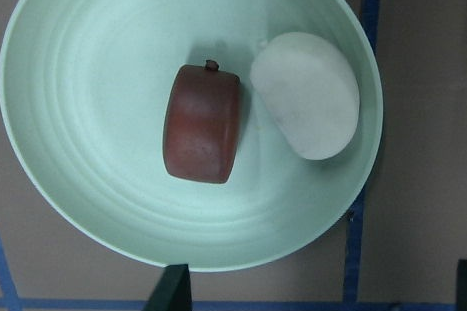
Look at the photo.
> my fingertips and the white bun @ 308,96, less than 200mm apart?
yes
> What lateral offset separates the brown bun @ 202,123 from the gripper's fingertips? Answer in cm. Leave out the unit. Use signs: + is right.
-5.3
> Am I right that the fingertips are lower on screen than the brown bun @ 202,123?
yes
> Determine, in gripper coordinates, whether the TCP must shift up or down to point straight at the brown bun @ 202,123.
up
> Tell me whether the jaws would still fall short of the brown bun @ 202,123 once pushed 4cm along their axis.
yes
